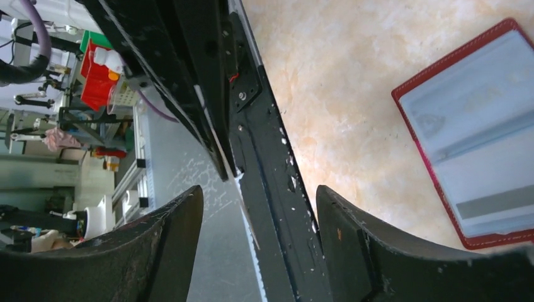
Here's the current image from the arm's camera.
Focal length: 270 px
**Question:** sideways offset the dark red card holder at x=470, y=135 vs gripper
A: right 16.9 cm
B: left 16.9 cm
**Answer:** A

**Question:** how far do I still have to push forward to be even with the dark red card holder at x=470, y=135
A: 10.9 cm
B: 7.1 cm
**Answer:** B

